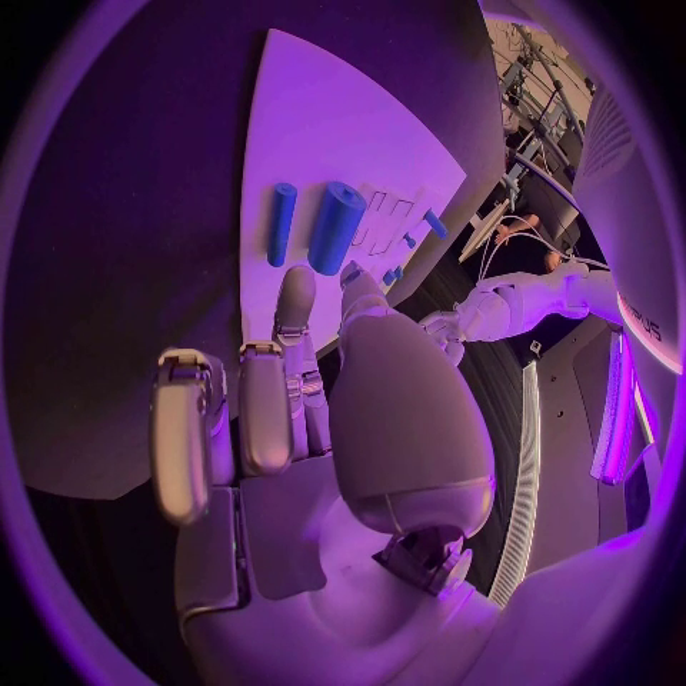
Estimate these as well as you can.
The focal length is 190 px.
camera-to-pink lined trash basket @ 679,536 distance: pink lined trash basket not visible
distant one of point 280,216, point 333,227: point 333,227
camera range to the cylinder @ 337,227: 12.9 cm
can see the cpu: no
